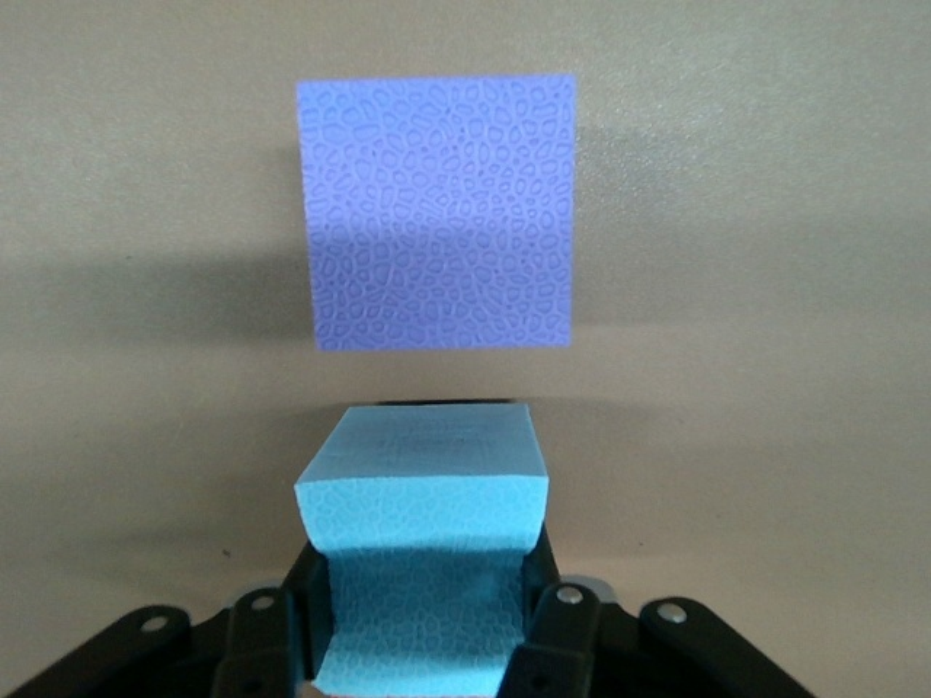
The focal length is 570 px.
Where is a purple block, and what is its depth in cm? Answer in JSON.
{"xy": [437, 211], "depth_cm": 13.3}
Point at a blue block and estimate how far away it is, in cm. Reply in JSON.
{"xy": [422, 486], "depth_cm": 13.6}
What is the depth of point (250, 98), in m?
0.173
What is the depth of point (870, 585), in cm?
21.3
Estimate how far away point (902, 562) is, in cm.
21.1
